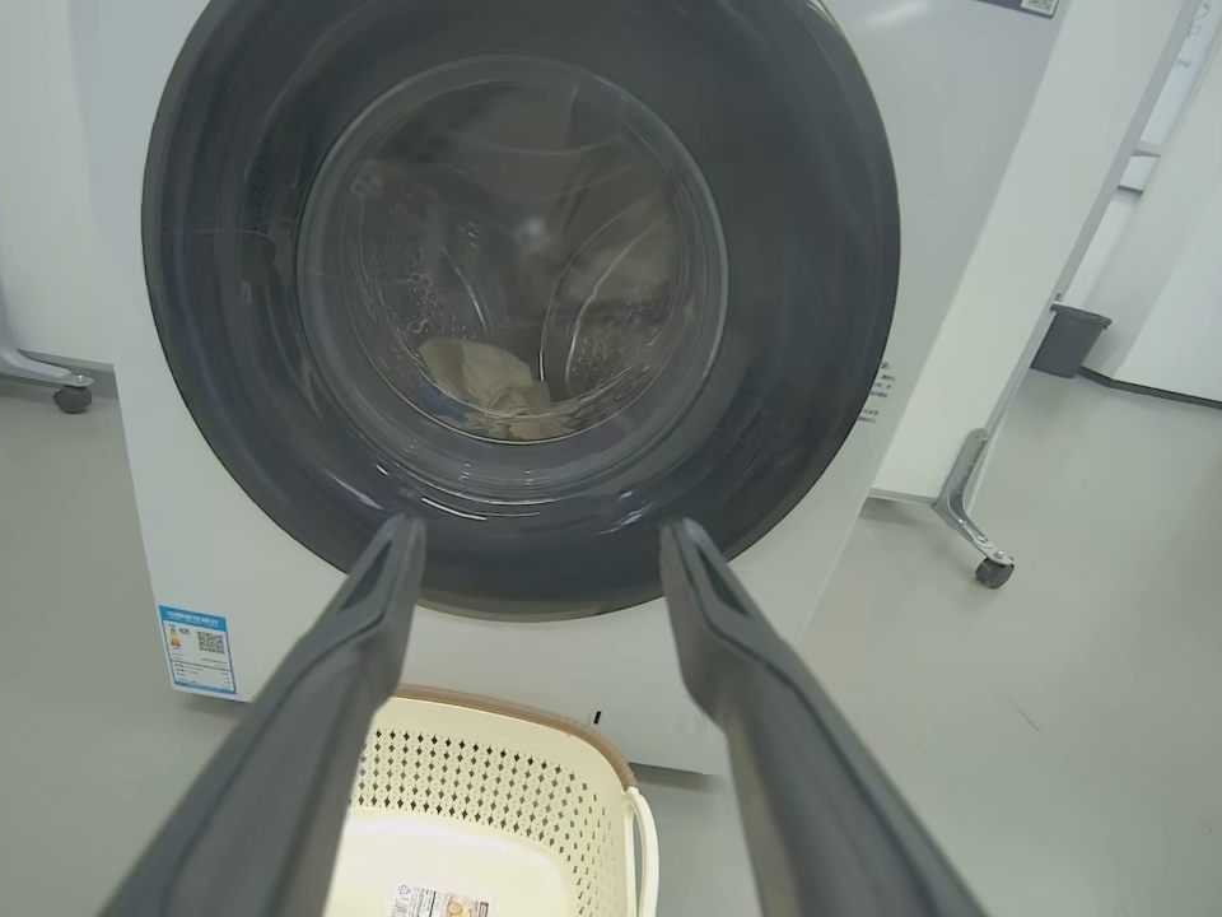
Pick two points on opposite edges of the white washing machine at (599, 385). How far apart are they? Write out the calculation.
Real span ~ 58.2 cm
Opposite edges: (120, 385), (909, 385)
Span in the image = 909 - 120 = 789 px
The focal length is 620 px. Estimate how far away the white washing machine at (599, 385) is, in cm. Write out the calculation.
Depth = focal length * real span / span in the image = 620 * 58.2 / 789 = 45.7 cm
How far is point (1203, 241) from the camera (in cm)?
264.1
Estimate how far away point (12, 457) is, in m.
1.041
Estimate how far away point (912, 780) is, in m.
0.692
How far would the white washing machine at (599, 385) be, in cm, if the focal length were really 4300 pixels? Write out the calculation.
Depth = focal length * real span / span in the image = 4300 * 58.2 / 789 = 317.2 cm
